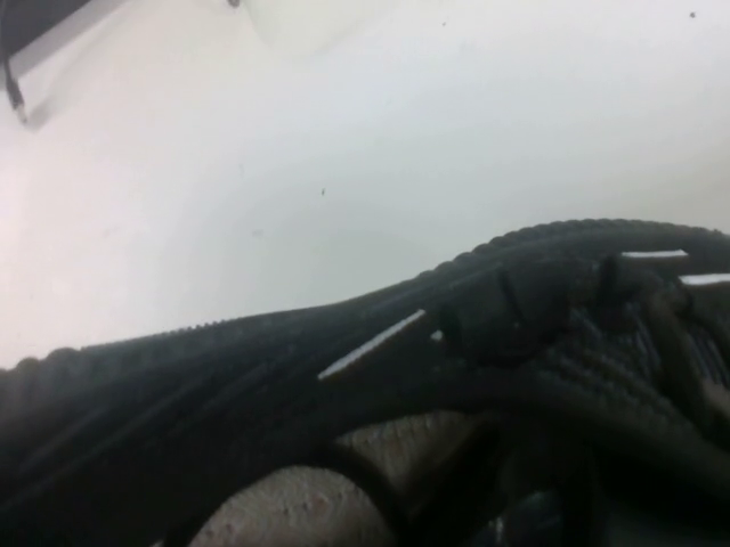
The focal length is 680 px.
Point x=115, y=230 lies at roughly 49 centimetres from the camera.
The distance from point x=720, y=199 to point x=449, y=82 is 19 centimetres.
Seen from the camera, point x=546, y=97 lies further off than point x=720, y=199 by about 7 centimetres.
